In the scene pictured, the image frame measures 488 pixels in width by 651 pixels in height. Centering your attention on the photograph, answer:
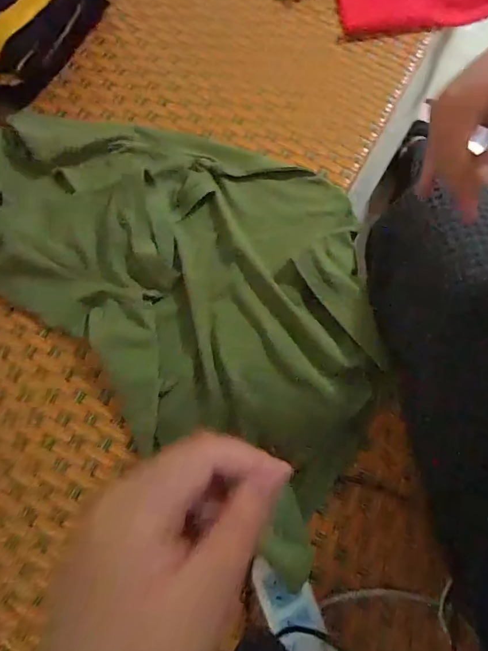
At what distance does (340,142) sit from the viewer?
575mm

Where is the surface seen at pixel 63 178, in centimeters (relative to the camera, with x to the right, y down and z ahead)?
(-24.5, -21.0, 58.2)

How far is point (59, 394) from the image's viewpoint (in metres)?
0.558

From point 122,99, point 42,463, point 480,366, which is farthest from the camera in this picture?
point 122,99

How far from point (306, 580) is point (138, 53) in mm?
766

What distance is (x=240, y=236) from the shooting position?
1.821 feet

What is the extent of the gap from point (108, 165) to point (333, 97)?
353 mm

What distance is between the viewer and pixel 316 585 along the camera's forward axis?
1.576ft

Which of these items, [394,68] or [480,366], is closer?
[480,366]

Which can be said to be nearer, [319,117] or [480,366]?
[480,366]

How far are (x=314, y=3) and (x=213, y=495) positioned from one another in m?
0.761

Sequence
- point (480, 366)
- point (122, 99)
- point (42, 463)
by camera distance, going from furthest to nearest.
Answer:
point (122, 99) → point (42, 463) → point (480, 366)

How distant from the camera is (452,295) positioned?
525 millimetres

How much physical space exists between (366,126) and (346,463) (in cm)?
48.2

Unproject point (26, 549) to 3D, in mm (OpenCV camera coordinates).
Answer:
(-239, 245, 528)

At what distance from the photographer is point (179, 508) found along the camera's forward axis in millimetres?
163

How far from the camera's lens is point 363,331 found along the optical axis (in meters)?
0.536

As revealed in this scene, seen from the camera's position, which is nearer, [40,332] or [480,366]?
[480,366]

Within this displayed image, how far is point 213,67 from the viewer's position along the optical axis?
607 millimetres

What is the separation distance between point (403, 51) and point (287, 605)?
0.779m

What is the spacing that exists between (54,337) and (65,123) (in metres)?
0.312

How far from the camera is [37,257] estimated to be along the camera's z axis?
555 millimetres

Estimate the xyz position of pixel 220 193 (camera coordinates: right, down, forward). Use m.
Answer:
(-0.029, -0.189, 0.560)
